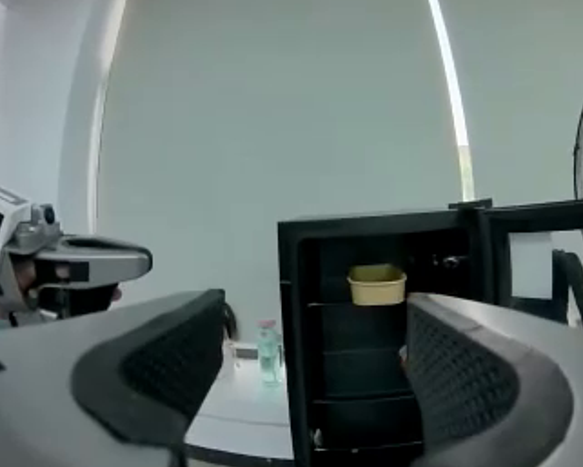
What's the range from the camera to the point at x=309, y=171 (centimeters)? Round it. Just the number.
=> 109
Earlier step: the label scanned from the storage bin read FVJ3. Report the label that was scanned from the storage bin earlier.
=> FVJ3
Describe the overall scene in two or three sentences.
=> Two gripper fingers with dark textured pads reach in from the bottom of the view towards an open black cabinet with shelves, which has a pale yellow container inside. A clear bottle with a pinkish cap stands on a white surface to the left of the cabinet, and part of another robotic gripper is visible at the far left. The background is a plain, pale grey-green wall with bright vertical strips.
Checking: how far is the pale yellow container seen at x=376, y=286 from my camera right now (centimeters)? Round it. Just the number.
=> 52
How far into the scene is the point at x=266, y=89, counting from the camera (centimeters)? Round it. Just the number.
=> 108
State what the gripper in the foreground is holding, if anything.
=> Nothing; it's empty
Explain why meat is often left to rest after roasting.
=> Resting lets the juices redistribute and thicken, so less is lost when the meat is sliced.
